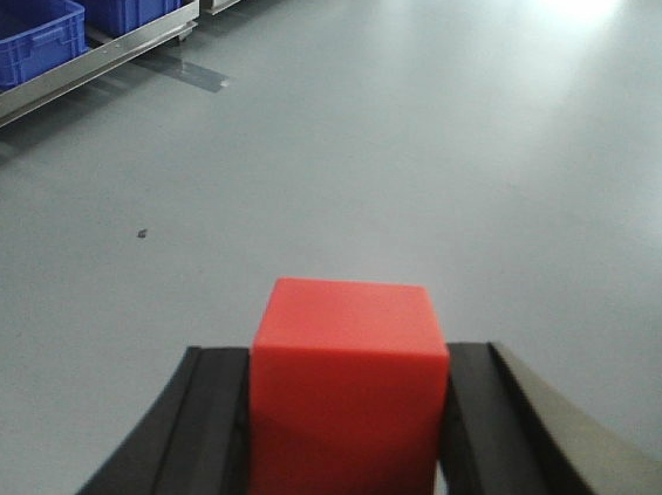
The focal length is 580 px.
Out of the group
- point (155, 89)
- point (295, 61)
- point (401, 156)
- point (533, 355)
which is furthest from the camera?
point (295, 61)

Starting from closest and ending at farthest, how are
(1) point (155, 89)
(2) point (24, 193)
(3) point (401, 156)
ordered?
(2) point (24, 193) < (3) point (401, 156) < (1) point (155, 89)

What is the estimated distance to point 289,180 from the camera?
1749 millimetres

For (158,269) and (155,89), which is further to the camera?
(155,89)

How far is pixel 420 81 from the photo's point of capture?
2233 mm

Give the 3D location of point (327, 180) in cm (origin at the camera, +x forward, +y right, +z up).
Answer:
(175.7, -1.0, 20.4)

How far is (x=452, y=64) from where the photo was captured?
2354 mm

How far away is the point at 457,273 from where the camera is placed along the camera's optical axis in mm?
1504

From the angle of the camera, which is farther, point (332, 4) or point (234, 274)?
point (332, 4)

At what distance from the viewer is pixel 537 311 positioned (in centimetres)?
142.3

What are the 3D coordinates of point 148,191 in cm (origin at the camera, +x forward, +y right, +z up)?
(169.4, -53.1, 16.5)

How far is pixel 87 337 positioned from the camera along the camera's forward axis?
132.9 cm

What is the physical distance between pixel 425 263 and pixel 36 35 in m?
1.24

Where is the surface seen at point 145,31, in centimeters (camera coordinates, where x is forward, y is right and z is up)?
(198.5, -63.5, 74.6)

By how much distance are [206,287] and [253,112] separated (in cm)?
81.5

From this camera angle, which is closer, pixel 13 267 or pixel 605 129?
pixel 13 267

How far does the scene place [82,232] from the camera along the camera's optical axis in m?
1.57

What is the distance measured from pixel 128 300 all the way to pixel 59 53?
836mm

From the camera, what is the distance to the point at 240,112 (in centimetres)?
201.9

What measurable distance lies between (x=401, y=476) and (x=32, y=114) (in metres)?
2.16

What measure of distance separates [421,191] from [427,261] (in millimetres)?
294

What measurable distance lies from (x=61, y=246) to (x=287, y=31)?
4.818 feet

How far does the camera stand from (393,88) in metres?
2.19
